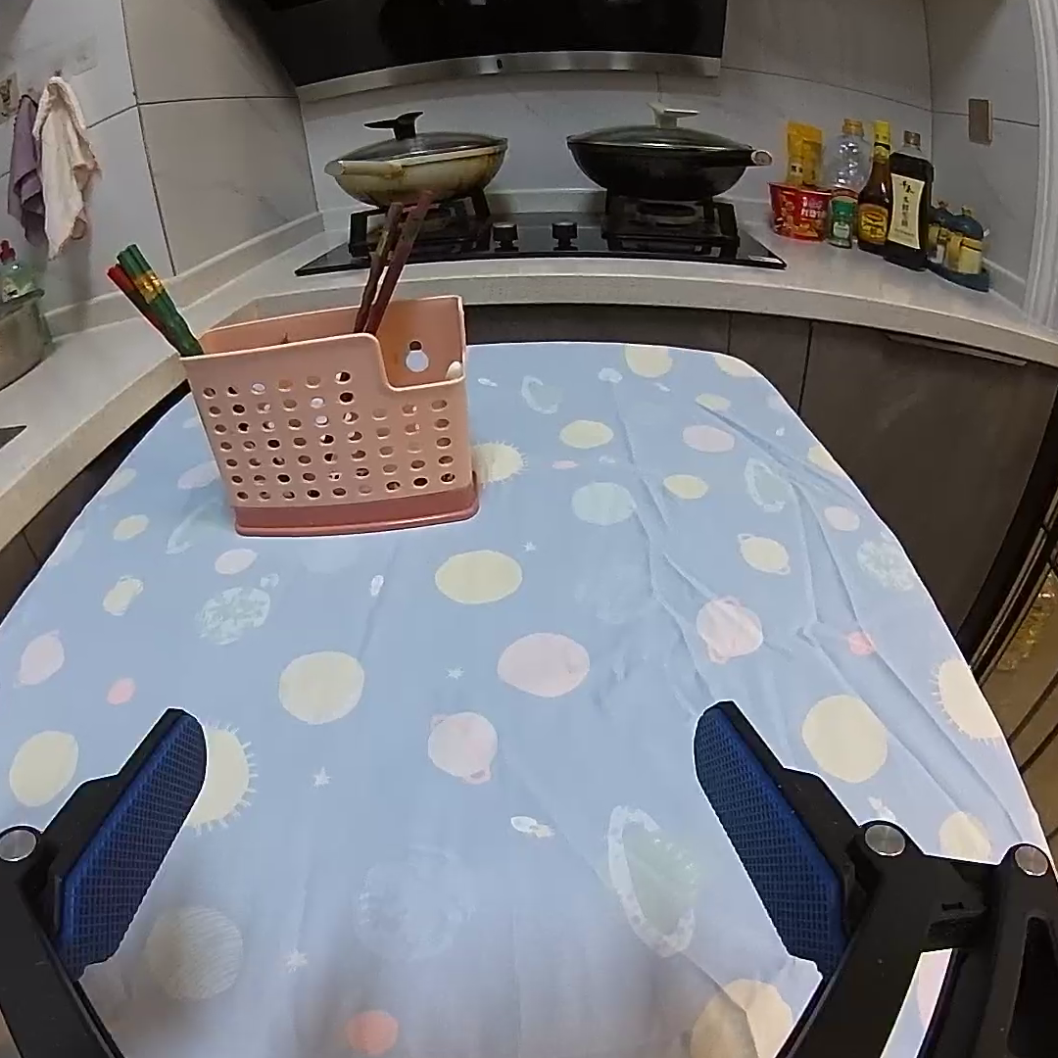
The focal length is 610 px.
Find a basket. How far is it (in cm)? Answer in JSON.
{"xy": [331, 428], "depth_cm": 38.4}
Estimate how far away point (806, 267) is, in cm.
74.4
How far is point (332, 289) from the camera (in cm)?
79.3
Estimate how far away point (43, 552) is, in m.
0.504
